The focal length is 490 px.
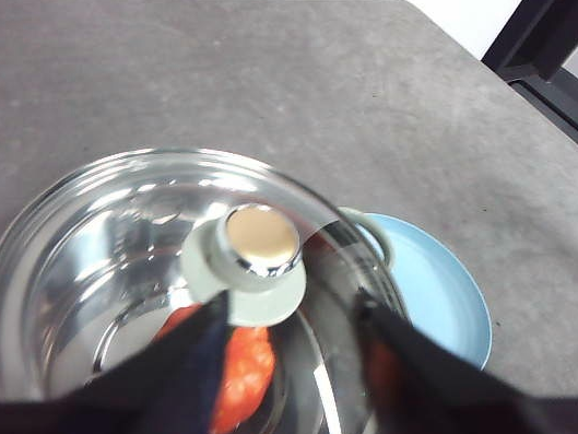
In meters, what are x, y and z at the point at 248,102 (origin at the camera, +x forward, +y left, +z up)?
(0.649, 0.053, 0.151)

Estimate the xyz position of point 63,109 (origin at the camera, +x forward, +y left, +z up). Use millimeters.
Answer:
(527, 238, 113)

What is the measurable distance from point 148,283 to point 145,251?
0.088 feet

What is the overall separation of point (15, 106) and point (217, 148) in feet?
0.685

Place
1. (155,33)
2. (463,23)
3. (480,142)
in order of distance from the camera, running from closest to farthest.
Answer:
(155,33) → (480,142) → (463,23)

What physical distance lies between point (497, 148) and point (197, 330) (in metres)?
0.785

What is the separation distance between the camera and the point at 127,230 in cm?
33.5

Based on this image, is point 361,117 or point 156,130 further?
point 361,117

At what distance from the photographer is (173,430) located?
0.089 meters

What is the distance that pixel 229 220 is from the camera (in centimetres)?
25.5

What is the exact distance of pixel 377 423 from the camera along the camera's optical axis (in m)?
0.113

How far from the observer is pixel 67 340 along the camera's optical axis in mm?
305

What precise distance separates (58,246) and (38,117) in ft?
0.895

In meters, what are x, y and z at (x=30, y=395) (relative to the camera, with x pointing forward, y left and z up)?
(0.230, 0.118, -0.081)

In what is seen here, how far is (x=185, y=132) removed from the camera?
568mm

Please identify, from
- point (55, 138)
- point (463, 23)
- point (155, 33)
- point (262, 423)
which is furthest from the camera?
point (463, 23)

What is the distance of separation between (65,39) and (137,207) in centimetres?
37.9

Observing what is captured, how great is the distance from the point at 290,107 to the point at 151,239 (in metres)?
0.375

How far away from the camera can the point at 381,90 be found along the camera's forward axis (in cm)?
79.3

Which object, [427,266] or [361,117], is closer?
[427,266]

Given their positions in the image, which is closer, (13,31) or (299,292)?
(299,292)

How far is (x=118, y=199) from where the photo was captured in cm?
32.6

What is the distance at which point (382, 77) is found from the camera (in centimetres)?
82.2
